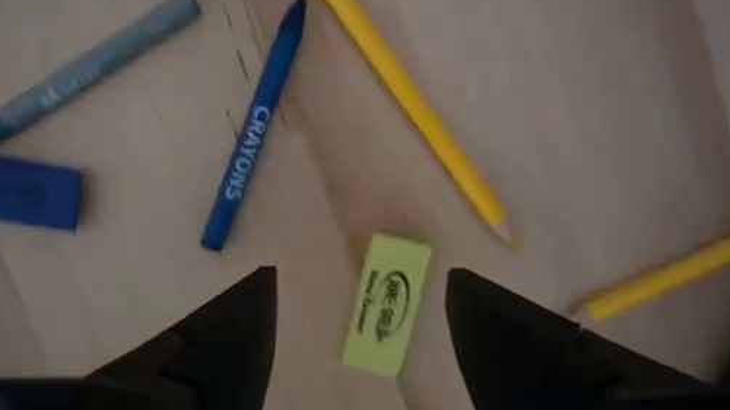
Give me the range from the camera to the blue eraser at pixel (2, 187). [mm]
153 mm.
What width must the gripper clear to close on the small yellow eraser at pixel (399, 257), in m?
0.021 m.
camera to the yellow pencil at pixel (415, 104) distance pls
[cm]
15.5 cm.
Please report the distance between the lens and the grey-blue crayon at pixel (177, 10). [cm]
15.0 cm.
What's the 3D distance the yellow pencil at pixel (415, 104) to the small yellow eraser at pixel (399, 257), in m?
0.051 m.
